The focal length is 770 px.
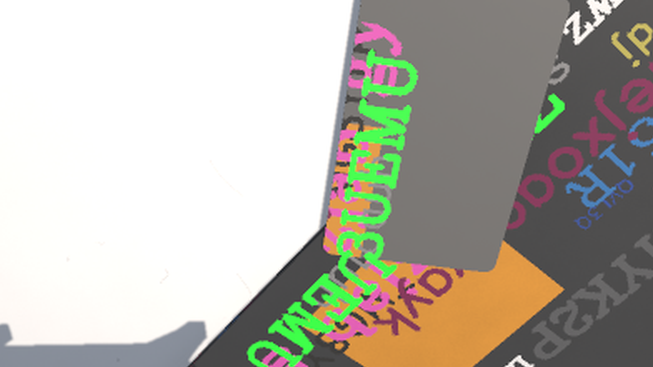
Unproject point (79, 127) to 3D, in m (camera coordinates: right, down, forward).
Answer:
(-0.069, -0.015, 0.222)

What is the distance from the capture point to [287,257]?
0.241 meters

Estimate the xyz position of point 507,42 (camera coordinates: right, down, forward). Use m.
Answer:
(0.048, -0.037, 0.205)

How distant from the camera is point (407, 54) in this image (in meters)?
0.207

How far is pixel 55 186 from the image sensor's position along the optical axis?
0.231m

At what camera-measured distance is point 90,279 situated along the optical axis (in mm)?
246

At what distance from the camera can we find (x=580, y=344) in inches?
9.93

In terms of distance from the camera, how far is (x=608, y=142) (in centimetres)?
21.9

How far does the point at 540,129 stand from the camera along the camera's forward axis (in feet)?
0.712

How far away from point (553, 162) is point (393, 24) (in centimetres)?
6.2

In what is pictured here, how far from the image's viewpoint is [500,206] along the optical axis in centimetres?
22.8
